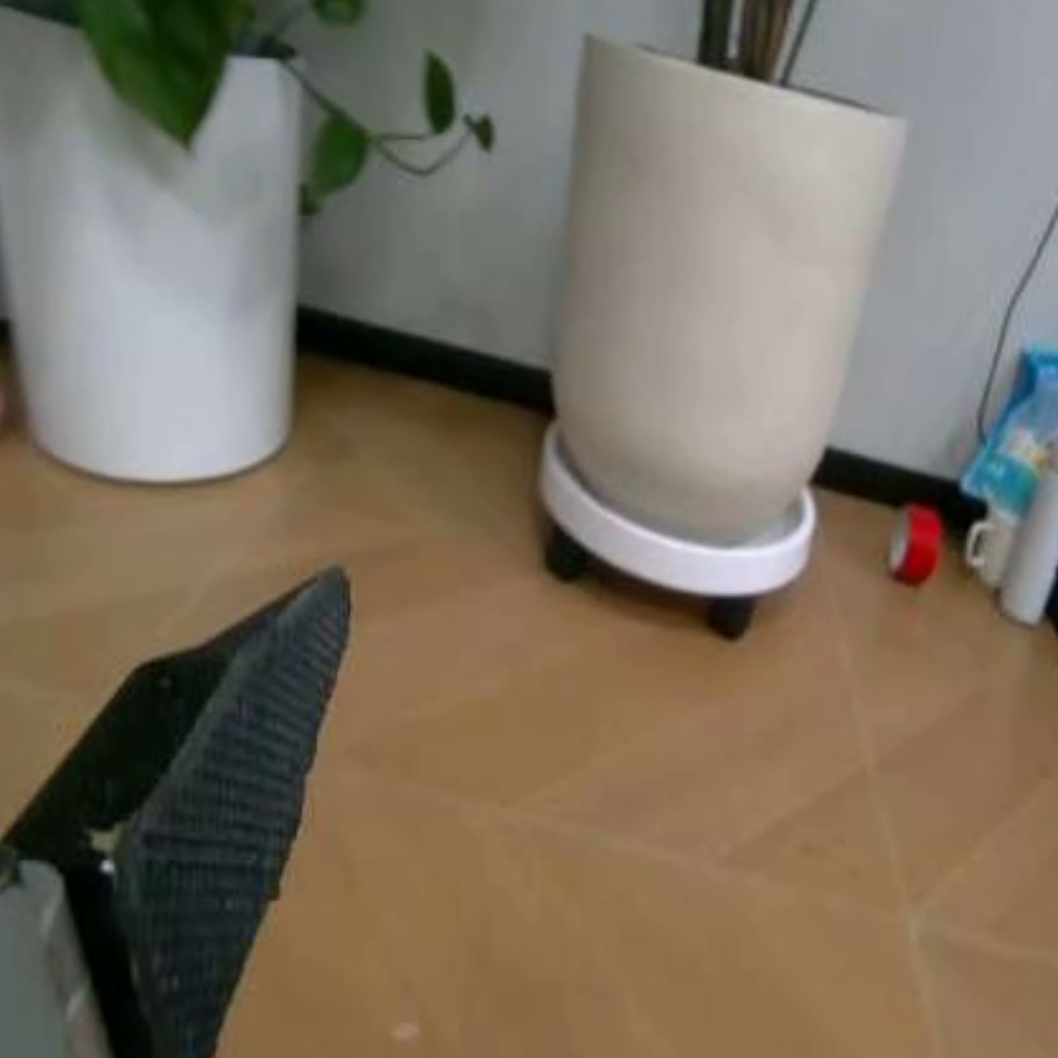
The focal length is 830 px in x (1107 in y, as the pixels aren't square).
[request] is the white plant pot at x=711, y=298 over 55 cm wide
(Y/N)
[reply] N.
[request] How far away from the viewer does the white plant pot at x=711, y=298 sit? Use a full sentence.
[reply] The white plant pot at x=711, y=298 lies at roughly 37.1 in from the camera.
